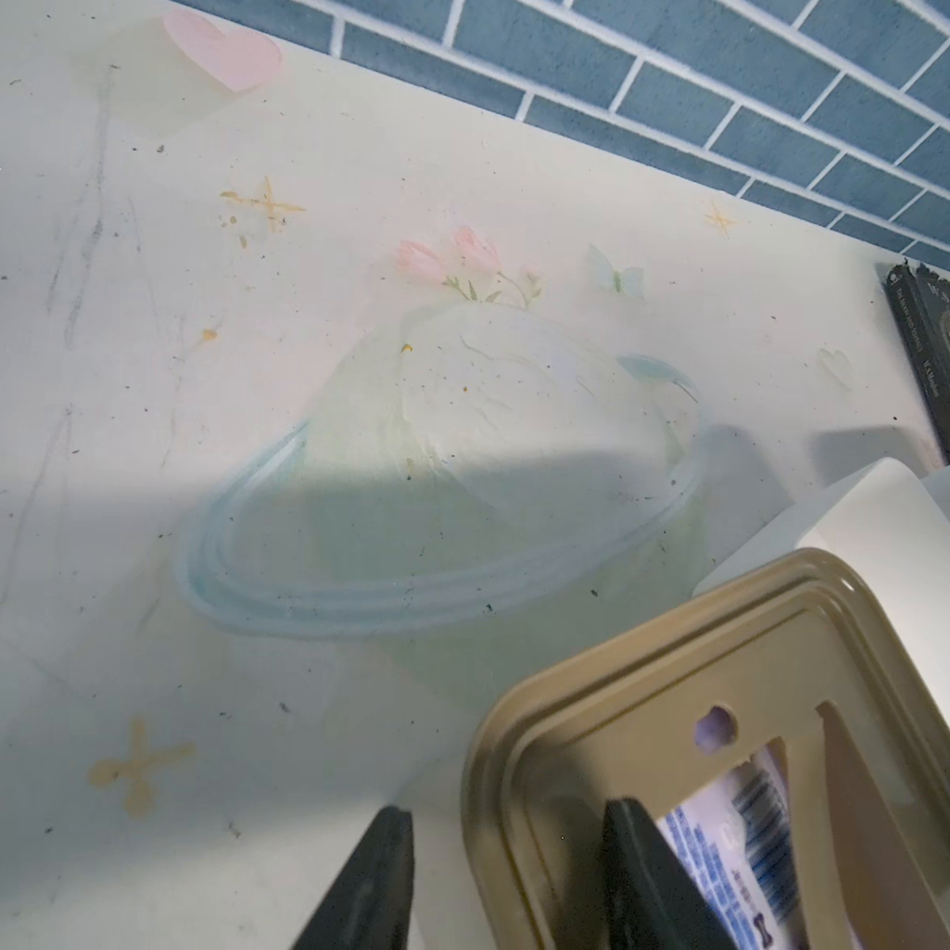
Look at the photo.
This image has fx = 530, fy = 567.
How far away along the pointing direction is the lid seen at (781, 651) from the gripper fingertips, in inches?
About 1.1 inches.
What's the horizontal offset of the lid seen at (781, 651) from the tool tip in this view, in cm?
6.0 centimeters right.
